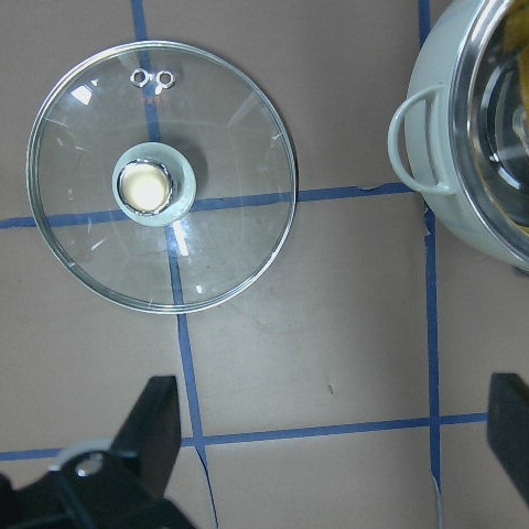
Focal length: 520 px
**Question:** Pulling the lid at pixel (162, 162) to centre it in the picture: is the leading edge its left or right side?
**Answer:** right

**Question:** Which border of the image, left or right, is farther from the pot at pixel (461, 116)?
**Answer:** left

